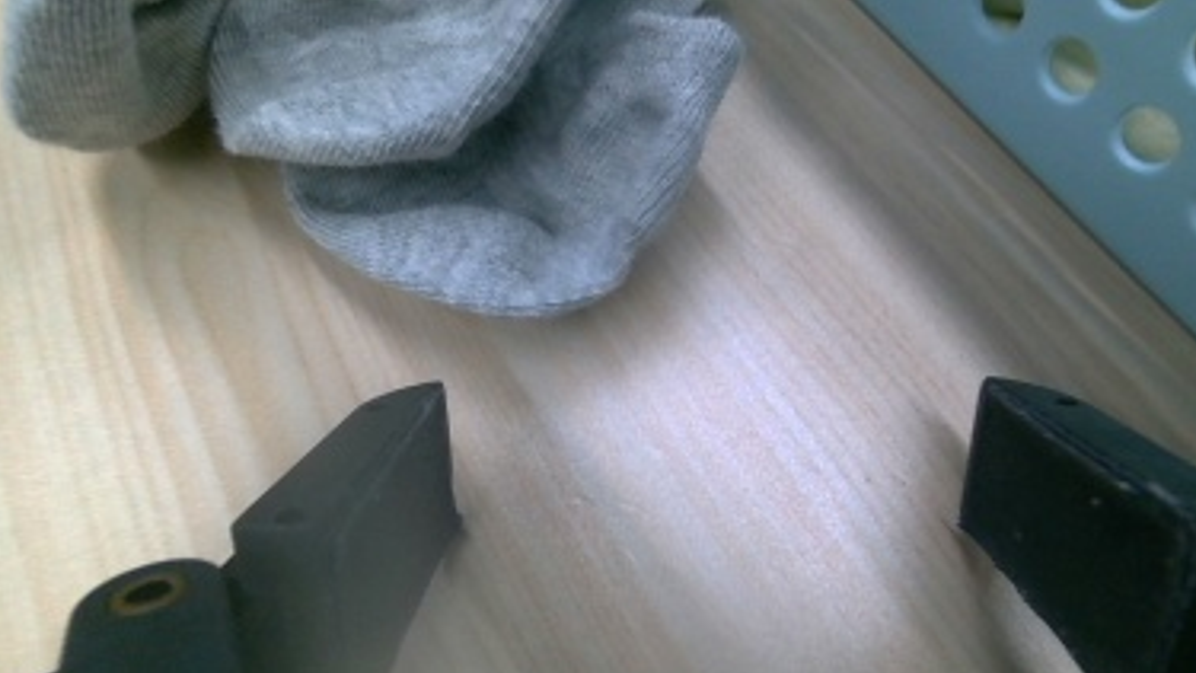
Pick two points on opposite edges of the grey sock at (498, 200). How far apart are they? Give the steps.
Physical size ≈ 6.0 cm
Edges: (370, 274), (735, 65)
Apparent size = √((735 - 370)² + (274 - 65)²) = 421 px
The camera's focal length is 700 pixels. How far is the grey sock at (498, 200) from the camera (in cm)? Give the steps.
Depth = focal length · physical size / apparent size = 700 · 6.0 / 421 = 10.0 cm
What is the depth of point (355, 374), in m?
0.114
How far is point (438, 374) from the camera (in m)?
0.113
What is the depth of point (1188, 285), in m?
0.104
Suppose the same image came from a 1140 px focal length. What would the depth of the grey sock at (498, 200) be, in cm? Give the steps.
Depth = focal length · physical size / apparent size = 1140 · 6.0 / 421 = 16.2 cm
